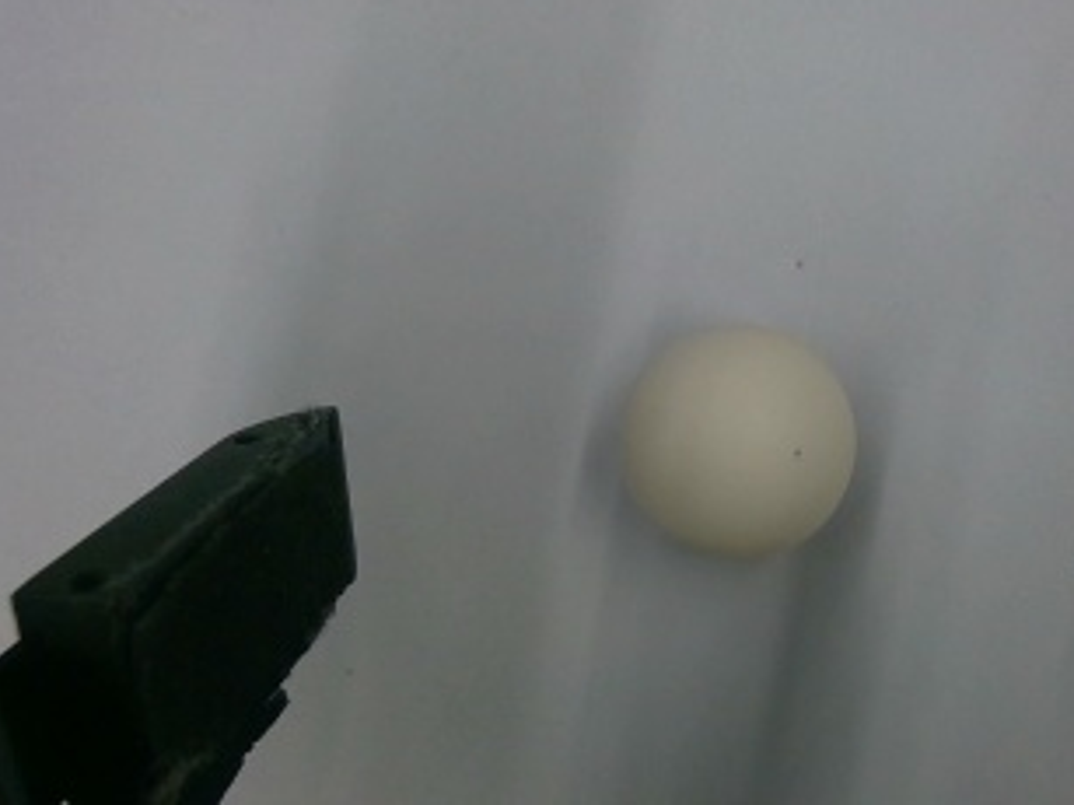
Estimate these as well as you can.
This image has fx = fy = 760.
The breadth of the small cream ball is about 38 millimetres.
